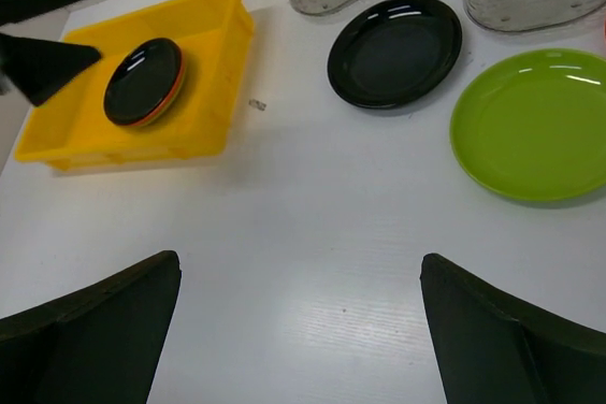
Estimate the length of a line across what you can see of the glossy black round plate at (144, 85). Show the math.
True size ≈ 14.1 cm
Edges: (115, 123), (174, 44)
Size in pixels = sqrt((174 - 115)^2 + (123 - 44)^2) = 99 px
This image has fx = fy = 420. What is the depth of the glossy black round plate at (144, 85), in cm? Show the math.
Distance = focal length * true size / size in pixels = 420 * 14.1 / 99 = 59.8 cm
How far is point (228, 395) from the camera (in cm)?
41.3
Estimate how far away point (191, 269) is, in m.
0.489
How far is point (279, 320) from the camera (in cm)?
41.9
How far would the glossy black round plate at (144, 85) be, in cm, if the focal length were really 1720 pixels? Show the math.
Distance = focal length * true size / size in pixels = 1720 * 14.1 / 99 = 245.0 cm
